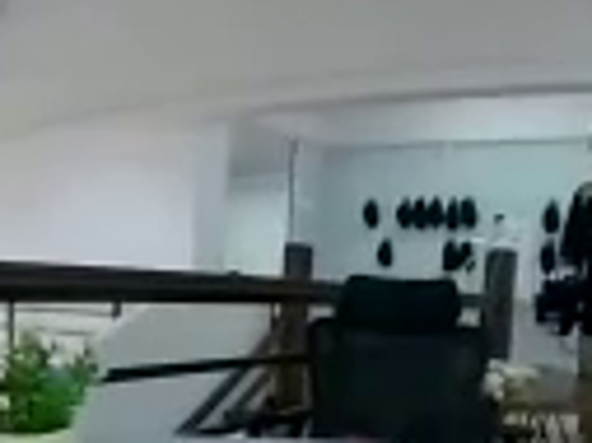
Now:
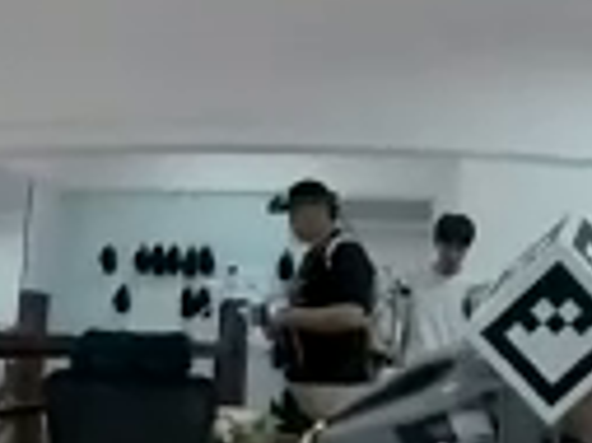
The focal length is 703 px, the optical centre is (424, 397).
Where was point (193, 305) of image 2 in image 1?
[455, 258]
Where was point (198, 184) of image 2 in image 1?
[465, 133]
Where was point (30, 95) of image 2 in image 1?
[290, 50]
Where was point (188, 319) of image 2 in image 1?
[451, 271]
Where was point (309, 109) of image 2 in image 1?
[582, 46]
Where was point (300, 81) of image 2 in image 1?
[567, 15]
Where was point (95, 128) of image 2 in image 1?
[356, 78]
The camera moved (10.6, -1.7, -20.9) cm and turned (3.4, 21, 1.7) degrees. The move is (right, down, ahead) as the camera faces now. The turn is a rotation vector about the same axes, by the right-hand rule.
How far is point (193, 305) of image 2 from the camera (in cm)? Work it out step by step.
Match in image 1: (455, 258)
Lens distortion: too large to triangulate
Depth ≈ 570.9 cm
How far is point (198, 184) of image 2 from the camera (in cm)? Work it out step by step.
Match in image 1: (465, 133)
Lens distortion: too large to triangulate
Depth ≈ 562.2 cm
